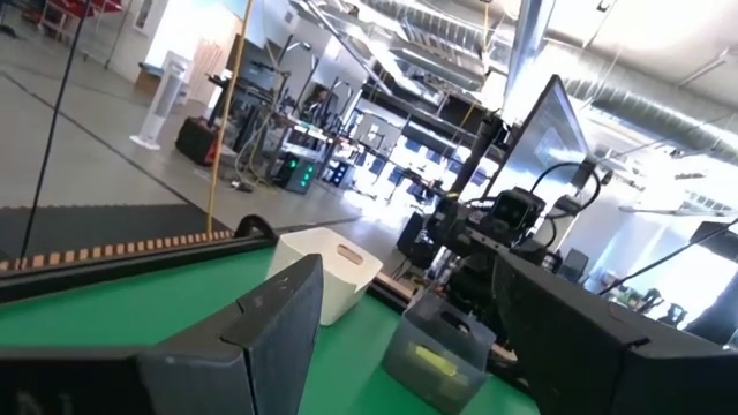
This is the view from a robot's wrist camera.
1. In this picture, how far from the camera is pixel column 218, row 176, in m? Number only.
3.86
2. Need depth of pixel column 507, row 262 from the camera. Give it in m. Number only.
0.10
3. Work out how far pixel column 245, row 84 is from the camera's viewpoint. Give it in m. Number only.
4.35
